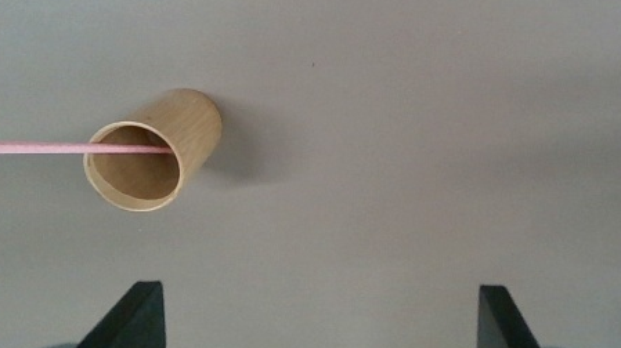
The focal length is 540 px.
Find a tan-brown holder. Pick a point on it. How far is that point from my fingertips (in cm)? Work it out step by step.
Where the fingertips would meet: at (326, 297), depth ~ 16.4 cm
Tan-brown holder: at (138, 182), depth ~ 47.8 cm
Forward = object depth - fingertip depth = 47.8 - 16.4 = 31.4 cm
Right of the fingertips ~ -18.9 cm
Down from the fingertips ~ 1.2 cm
Straight-line distance = sqrt(forward**2 + right**2 + down**2) = sqrt(31.4**2 + (-18.9)**2 + 1.2**2) = 36.7 cm
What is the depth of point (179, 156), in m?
0.435
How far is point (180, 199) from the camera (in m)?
0.579
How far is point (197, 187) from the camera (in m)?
0.575
